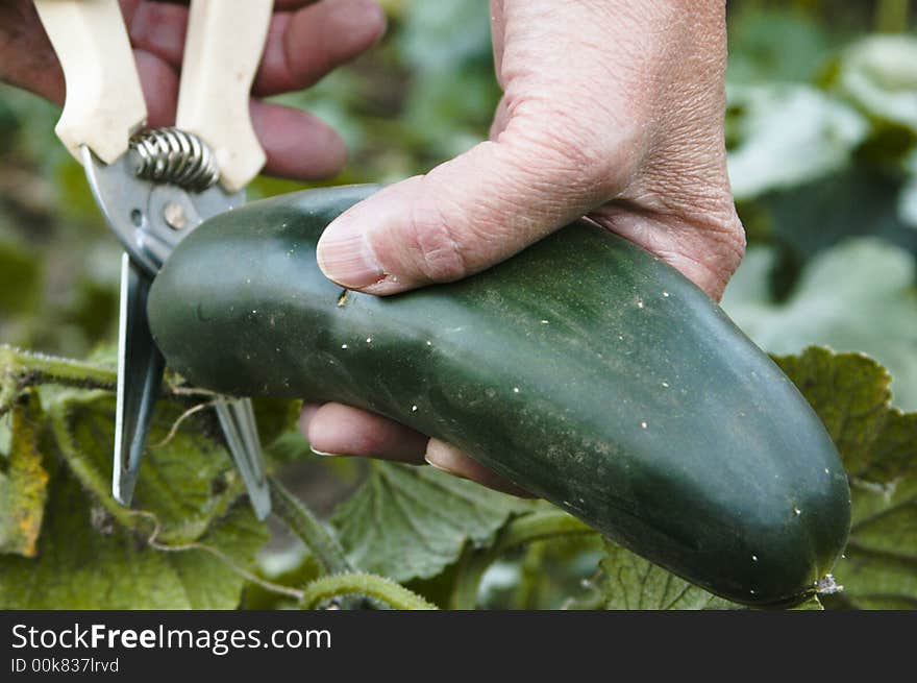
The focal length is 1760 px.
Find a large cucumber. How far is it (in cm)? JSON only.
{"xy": [535, 384], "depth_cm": 39.2}
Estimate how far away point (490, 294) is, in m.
0.408
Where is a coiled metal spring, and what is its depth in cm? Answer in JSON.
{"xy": [174, 159], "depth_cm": 48.4}
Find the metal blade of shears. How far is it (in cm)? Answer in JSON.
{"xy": [134, 380], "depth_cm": 47.4}
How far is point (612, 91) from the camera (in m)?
0.408
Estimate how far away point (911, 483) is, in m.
0.491
